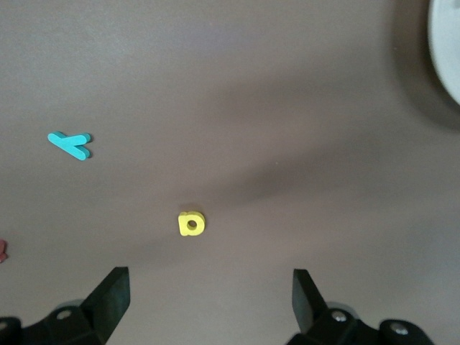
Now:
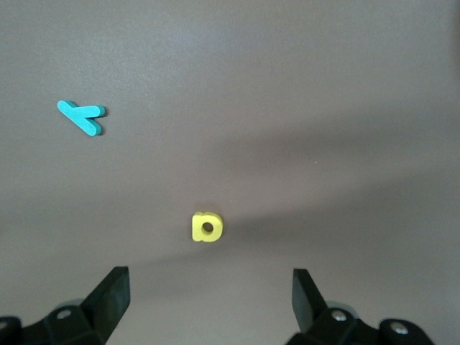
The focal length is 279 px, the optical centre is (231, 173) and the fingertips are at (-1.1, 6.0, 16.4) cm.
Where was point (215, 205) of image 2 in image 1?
[197, 205]
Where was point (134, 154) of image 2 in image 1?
[122, 171]
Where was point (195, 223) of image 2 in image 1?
[181, 221]
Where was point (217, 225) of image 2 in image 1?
[200, 222]
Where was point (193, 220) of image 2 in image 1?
[179, 219]
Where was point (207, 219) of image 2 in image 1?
[191, 218]
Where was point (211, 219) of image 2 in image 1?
[194, 217]
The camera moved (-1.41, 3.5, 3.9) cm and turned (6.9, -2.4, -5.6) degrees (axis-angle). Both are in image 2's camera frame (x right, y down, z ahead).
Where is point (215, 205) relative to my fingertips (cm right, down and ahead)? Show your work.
Same point in image 1: (197, 205)
Lens distortion: small
Without the rotation = (197, 205) rotated by (-6.9, 2.4, 5.6) degrees = (204, 236)
Disparity in y = 236 - 205 = 31 px
Pixels from centre = 236 - 173 = 63 px
Depth = (focal length × move down - pixels from centre × move ahead) / disparity = (279 × 3.5 - 63 × 3.9) / 31 = (976.5 - 245.7) / 31 = 730.8 / 31 = 23.6 cm
Right of the camera = (x - centre x) × depth / focal length = (215 - 231) × 23.6 / 279 = -1.4 cm
Down from the camera = (y - centre y) × depth / focal length = (205 - 173) × 23.6 / 279 = 2.7 cm
Offset = (right, down, depth) - fingertips = (-1.4, 2.7, 23.6) - (-1.1, 6.0, 16.4) = (-0.3, -3.3, 7.2) cm
Between the fingers? no
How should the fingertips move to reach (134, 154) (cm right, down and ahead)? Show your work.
Same point in image 1: (122, 171)
Lens distortion: small
Without the rotation = (122, 171) rotated by (-6.9, 2.4, 5.6) degrees = (134, 194)
Disparity in y = 194 - 154 = 40 px
Pixels from centre = 194 - 173 = 21 px
Depth = (focal length × move down - pixels from centre × move ahead) / disparity = (279 × 3.5 - 21 × 3.9) / 40 = (976.5 - 81.9) / 40 = 894.6 / 40 = 22.4 cm
Right of the camera = (x - centre x) × depth / focal length = (134 - 231) × 22.4 / 279 = -7.8 cm
Down from the camera = (y - centre y) × depth / focal length = (154 - 173) × 22.4 / 279 = -1.5 cm
Offset = (right, down, depth) - fingertips = (-7.8, -1.5, 22.4) - (-1.1, 6.0, 16.4) = (-6.7, -7.5, 6.0) cm
Between the fingers? no
